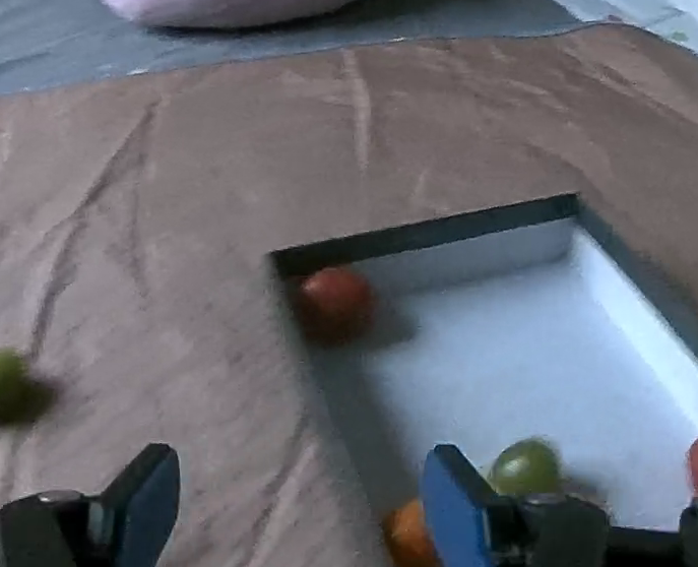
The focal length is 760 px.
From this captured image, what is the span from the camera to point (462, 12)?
0.721 m

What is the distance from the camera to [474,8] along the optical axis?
733mm

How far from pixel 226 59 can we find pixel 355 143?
195mm

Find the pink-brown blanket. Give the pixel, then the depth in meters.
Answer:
[60,217], 0.444 meters

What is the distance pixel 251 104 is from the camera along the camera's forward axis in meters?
0.549

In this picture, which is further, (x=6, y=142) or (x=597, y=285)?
(x=6, y=142)

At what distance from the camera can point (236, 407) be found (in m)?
0.341

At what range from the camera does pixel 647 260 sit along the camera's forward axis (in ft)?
1.402

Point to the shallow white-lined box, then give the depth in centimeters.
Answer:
(638,299), 36.5 centimeters

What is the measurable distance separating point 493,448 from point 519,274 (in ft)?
0.396

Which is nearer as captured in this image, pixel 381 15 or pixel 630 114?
pixel 630 114

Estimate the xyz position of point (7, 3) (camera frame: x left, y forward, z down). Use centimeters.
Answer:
(39.1, 77.5, -32.6)

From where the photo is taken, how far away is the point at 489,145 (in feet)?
1.675

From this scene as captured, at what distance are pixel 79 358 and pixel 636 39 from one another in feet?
1.847

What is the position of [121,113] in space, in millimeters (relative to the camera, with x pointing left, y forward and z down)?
(169, 540, -127)

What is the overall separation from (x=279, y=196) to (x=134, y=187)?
9.4cm

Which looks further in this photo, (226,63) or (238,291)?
(226,63)

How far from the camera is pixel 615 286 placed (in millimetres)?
381

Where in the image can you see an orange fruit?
(407, 534)

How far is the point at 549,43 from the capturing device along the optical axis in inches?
25.41

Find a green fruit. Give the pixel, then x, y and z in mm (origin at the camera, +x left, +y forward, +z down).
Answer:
[524, 466], at (-70, 288, 72)
